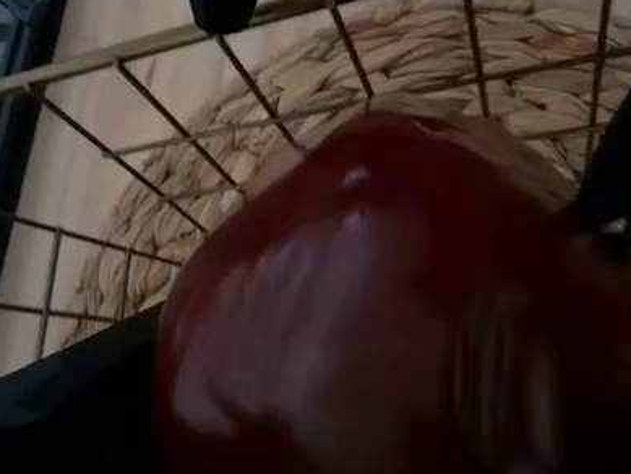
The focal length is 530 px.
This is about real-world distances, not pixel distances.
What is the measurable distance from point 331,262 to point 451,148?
23mm

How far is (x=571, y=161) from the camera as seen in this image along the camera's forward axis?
0.689ft

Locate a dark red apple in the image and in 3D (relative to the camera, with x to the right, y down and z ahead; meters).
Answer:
[406,333], at (0.010, 0.011, 0.060)

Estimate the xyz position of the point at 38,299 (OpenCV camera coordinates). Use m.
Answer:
(-0.150, 0.034, 0.299)

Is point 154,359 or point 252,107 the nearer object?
point 154,359

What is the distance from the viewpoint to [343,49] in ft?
0.877

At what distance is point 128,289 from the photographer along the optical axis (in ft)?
0.889

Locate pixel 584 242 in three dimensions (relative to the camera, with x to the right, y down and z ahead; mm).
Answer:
(35, 1, 66)

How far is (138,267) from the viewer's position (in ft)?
0.895

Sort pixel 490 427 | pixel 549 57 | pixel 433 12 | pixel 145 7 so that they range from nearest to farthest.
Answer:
pixel 490 427
pixel 549 57
pixel 433 12
pixel 145 7

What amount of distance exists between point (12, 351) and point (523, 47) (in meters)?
0.303

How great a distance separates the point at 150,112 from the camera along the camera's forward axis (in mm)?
310

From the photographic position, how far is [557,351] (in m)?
0.059

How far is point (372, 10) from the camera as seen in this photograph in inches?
10.90

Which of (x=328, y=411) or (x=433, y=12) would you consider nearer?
(x=328, y=411)

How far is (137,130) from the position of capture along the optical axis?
1.017ft

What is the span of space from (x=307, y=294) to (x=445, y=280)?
0.64 inches
